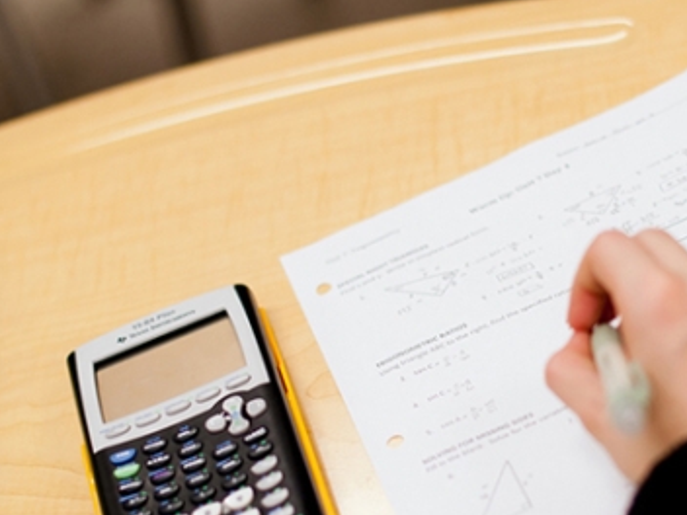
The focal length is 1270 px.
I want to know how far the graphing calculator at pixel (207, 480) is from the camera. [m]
0.506 meters
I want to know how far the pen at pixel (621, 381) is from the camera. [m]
0.466 meters
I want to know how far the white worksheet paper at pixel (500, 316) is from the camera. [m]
0.537 meters
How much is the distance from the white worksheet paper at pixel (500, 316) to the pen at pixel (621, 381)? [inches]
3.4 inches
